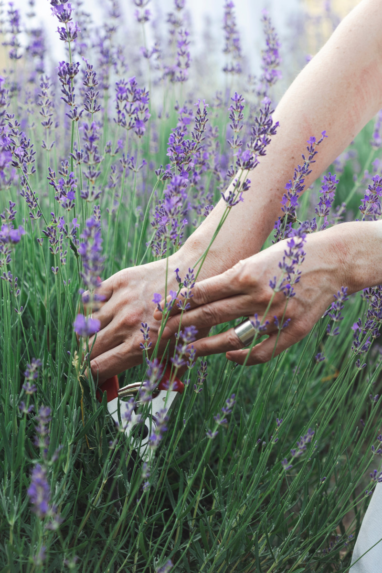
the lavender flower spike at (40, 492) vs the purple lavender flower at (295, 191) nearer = The lavender flower spike
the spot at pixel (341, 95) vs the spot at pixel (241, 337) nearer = The spot at pixel (241, 337)
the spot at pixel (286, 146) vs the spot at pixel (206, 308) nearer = The spot at pixel (206, 308)
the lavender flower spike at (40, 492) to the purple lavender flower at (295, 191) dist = 36.2 cm
